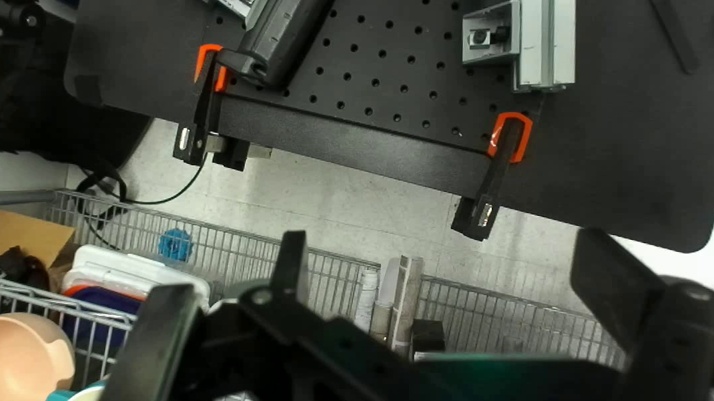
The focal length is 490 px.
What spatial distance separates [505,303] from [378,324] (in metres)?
0.28

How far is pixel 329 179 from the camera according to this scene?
1213mm

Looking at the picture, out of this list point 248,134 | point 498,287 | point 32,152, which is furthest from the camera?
point 498,287

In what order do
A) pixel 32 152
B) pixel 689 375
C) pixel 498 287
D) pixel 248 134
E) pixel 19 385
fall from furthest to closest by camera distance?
pixel 498 287, pixel 32 152, pixel 19 385, pixel 248 134, pixel 689 375

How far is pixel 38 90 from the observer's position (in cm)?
92.5

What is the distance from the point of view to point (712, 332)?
9.6 cm

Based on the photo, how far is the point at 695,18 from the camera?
0.39 metres

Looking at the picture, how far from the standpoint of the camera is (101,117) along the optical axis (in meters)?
1.09

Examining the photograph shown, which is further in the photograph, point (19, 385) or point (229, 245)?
point (229, 245)

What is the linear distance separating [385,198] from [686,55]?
0.83 m

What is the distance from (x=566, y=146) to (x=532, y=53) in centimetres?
9.1

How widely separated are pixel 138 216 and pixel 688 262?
1.31m

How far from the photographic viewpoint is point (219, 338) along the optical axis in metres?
0.11

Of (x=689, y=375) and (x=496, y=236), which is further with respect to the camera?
(x=496, y=236)

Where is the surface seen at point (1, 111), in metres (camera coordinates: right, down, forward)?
(-0.659, -0.165, 0.902)

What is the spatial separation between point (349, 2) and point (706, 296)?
377mm

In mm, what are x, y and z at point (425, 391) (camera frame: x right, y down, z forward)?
(11, 30, 76)

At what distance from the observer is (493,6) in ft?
1.21

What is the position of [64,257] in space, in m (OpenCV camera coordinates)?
(-0.612, 0.120, 1.022)

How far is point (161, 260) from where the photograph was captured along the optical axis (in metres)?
1.19

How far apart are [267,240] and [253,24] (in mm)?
812

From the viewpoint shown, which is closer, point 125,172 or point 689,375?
point 689,375

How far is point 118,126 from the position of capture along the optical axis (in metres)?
1.15
